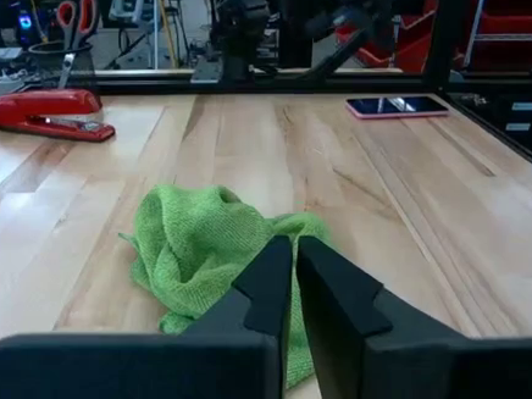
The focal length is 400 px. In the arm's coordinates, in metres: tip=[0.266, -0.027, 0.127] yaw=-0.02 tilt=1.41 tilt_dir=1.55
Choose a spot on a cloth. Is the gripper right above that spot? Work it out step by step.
Cloth: pixel (200, 247)
Where the gripper would land: below the picture
Error right in the picture ≈ -0.049 m
Error up in the picture ≈ 0.131 m
Picture right, in the arm's axes = (cos(yaw), sin(yaw)) = (cos(-0.02), sin(-0.02)) = (1.000, -0.020)
Picture up, in the arm's axes = (-sin(yaw), cos(yaw)) = (0.020, 1.000)
Move = error right × picture right + error up × picture up = -0.049 × (1.000, -0.020) + 0.131 × (0.020, 1.000) = (-0.046, 0.132) m
Goal = tip + move = (0.266, -0.027) + (-0.046, 0.132) = (0.220, 0.105) m
Distance to move = √((-0.046)² + 0.132²) = 0.140 m
Lined up (within 0.02 m)? 0.140 ≥ 0.02, so no
